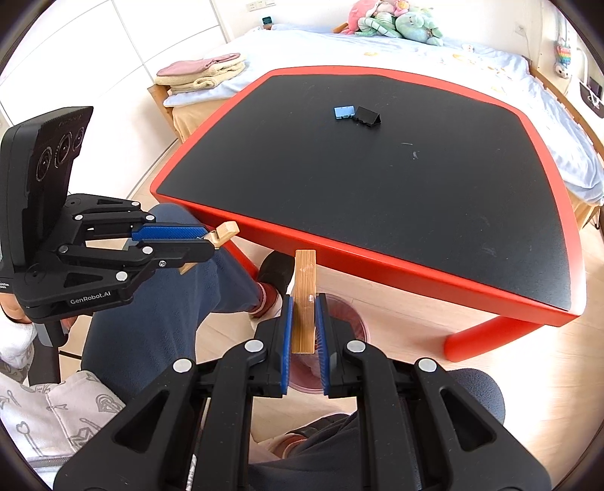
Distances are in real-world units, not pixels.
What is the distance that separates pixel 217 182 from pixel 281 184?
10.1cm

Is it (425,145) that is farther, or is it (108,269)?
(425,145)

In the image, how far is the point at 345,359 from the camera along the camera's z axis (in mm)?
75

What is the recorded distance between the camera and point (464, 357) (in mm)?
429

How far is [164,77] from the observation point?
2.271 feet

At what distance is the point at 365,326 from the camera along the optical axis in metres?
0.41

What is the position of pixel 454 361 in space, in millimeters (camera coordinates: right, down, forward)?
(423, 322, 479)

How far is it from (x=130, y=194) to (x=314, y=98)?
1.42 metres

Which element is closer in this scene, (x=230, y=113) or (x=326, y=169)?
(x=326, y=169)

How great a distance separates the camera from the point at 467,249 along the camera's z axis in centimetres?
18.9

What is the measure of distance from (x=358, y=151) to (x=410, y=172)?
75mm

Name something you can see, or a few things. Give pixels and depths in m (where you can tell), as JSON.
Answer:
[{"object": "pink bin", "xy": [349, 315]}, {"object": "flat wooden stick", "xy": [305, 287], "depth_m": 0.125}]

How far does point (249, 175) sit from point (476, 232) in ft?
0.94

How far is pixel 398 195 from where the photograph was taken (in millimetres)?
237

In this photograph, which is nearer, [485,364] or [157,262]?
[157,262]

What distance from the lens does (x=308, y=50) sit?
0.80m

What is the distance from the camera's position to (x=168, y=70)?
2.239ft

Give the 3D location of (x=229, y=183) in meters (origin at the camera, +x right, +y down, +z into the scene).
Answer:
(-0.099, -0.084, 0.300)
